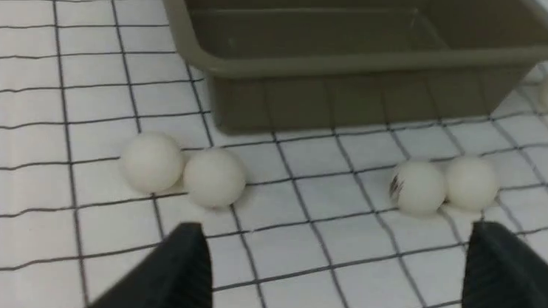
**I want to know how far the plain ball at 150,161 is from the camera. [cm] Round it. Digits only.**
43

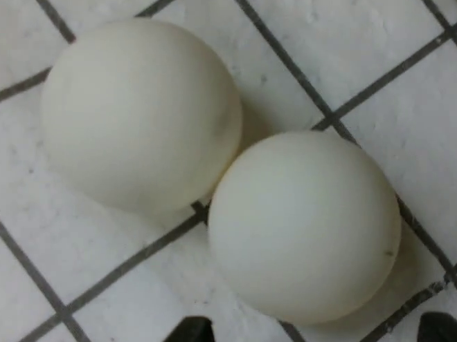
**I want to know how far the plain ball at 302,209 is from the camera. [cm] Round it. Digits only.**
12

